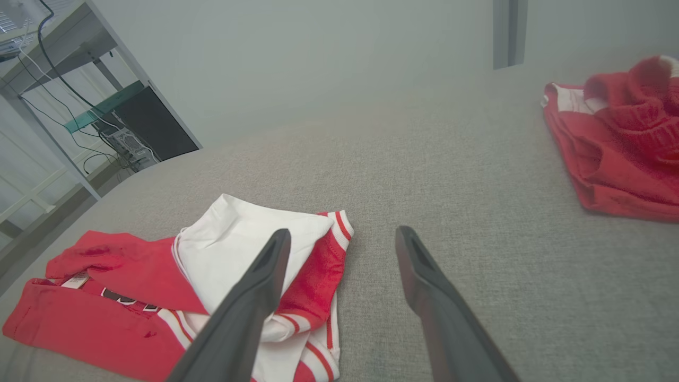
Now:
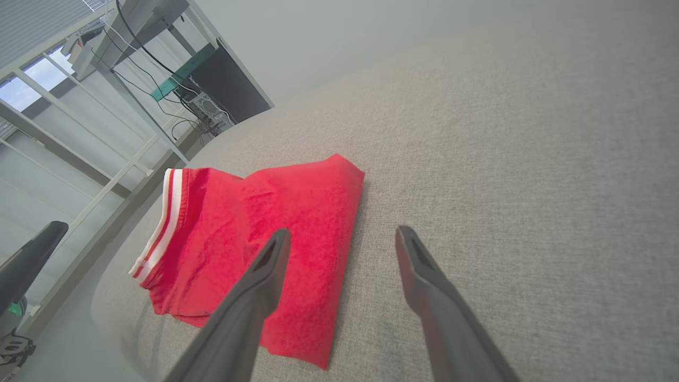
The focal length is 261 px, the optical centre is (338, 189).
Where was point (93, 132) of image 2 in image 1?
out of view
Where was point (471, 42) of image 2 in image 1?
[351, 115]
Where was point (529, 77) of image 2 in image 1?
[375, 145]
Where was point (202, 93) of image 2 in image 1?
[125, 129]
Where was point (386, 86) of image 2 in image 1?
[289, 142]
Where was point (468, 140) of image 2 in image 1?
[329, 188]
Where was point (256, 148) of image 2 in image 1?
[173, 187]
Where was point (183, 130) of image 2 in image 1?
[97, 164]
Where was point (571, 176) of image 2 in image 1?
[378, 213]
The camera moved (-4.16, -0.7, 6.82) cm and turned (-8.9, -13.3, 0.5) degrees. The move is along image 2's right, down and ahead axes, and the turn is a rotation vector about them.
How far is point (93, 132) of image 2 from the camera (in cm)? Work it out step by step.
Match in image 1: out of view, so can't triangulate
Depth ≈ 138.9 cm
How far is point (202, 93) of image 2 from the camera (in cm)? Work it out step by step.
Match in image 1: (125, 129)
Lens distortion: small
Without the rotation = (125, 129) rotated by (8.9, 13.3, -0.5) degrees = (204, 98)
Shift in y = 98 - 93 = 5 px, too small to triangulate
Depth ≈ 113.5 cm
